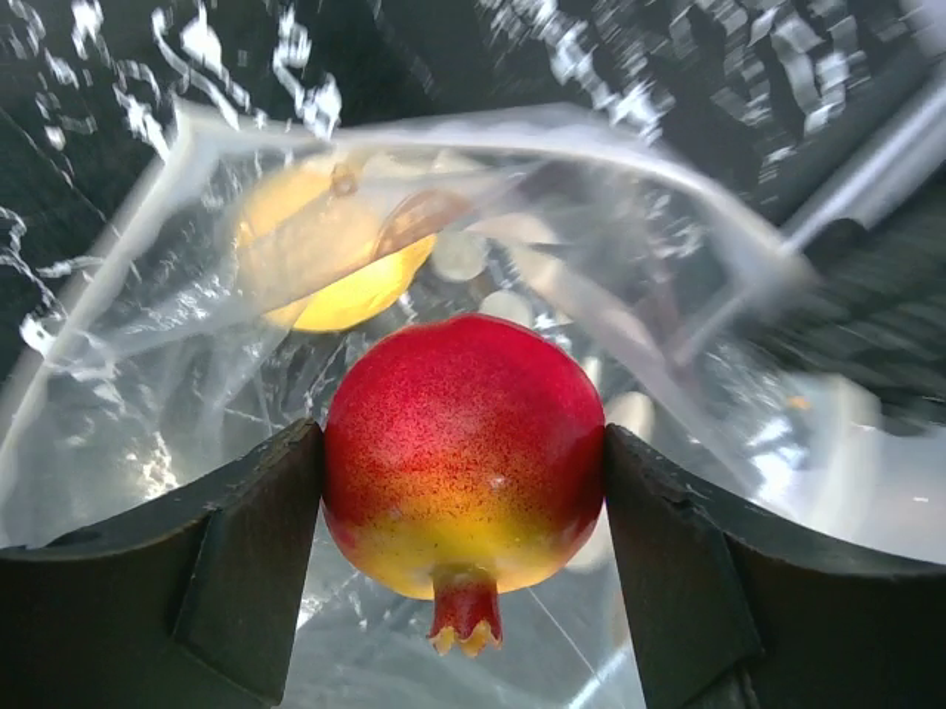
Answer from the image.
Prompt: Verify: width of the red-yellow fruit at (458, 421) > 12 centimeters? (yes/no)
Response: No.

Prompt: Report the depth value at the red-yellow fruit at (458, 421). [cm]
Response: 12.0 centimeters.

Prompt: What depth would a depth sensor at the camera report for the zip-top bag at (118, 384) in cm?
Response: 27.4 centimeters.

